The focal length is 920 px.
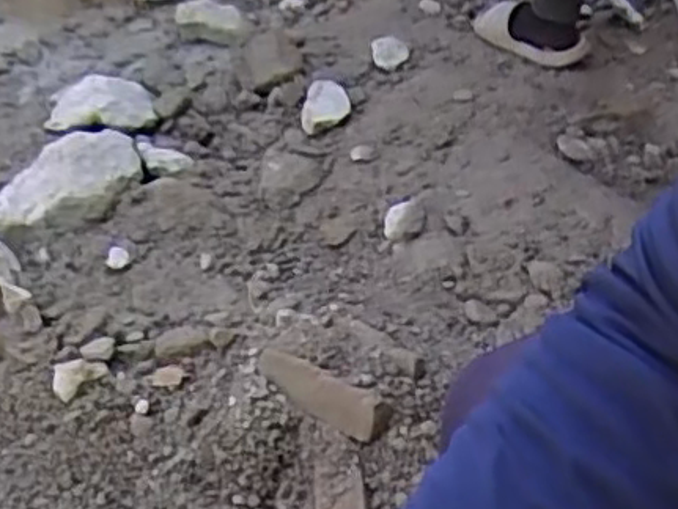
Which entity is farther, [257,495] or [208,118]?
[208,118]

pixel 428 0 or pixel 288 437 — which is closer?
pixel 288 437

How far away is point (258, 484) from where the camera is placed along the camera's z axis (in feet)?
3.480

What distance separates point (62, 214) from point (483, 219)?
2.031 feet

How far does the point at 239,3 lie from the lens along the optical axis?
187.8 cm

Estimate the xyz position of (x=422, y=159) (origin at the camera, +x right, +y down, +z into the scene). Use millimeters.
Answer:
(133, -152, 1454)

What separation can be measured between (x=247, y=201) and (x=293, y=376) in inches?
14.95

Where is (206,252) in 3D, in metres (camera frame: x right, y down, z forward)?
(-0.191, -0.004, 1.329)

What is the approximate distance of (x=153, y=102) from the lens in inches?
62.27

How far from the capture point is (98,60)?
1.739m

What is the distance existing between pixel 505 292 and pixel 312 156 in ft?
1.466

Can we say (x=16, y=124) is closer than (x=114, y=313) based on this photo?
No

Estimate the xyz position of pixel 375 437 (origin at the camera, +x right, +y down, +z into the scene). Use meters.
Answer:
(0.041, 0.210, 1.051)

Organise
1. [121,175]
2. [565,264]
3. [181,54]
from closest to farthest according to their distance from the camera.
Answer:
1. [565,264]
2. [121,175]
3. [181,54]

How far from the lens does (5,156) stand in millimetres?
1484

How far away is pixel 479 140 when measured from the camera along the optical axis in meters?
1.483

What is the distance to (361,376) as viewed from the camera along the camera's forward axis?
1087mm

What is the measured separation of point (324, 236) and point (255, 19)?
2.330 ft

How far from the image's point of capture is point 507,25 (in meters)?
1.762

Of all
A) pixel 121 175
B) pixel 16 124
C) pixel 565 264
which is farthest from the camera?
pixel 16 124

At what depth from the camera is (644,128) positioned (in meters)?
1.562

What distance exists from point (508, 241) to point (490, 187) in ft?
0.427

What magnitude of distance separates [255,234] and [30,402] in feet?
1.293
